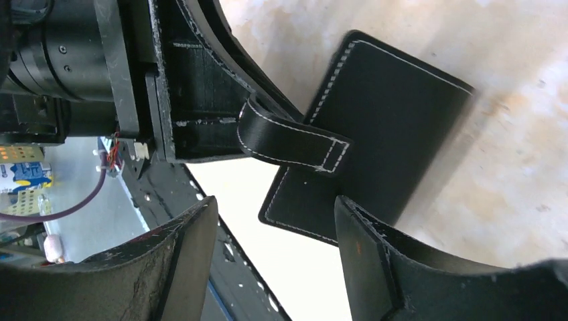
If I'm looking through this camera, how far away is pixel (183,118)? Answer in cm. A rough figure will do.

15

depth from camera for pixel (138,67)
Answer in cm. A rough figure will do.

14

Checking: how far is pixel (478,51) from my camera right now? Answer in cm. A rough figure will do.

14

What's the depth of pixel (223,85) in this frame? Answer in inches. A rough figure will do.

6

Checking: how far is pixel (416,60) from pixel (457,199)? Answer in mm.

75

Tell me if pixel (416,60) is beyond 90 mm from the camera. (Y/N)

Y

